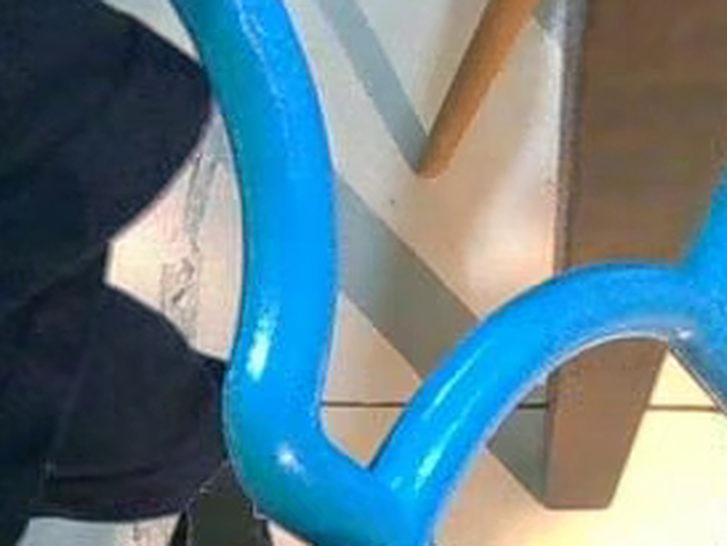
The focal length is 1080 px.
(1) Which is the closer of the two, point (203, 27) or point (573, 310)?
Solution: Point (203, 27).
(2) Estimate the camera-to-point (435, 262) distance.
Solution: 0.81 meters.
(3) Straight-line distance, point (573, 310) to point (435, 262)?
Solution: 0.72 meters.
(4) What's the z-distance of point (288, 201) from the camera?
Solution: 0.07 meters.
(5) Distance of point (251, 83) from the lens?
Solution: 0.07 meters.
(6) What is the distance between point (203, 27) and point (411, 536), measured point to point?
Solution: 0.04 meters.
